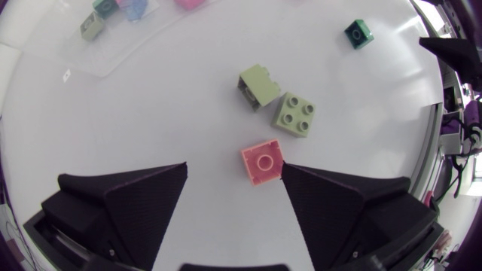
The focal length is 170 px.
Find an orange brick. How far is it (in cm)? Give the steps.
Pixel: (263, 162)
Edge pixels: (245, 169), (282, 157)
Size in pixels = sqrt((282 - 245)^2 + (169 - 157)^2) = 39 px
Physical size: about 3.2 cm
Distance = focal length * physical size / size in pixels = 170 * 3.2 / 39 = 13.9 cm
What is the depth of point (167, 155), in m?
0.151
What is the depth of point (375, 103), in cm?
16.8
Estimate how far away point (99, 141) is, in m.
0.147
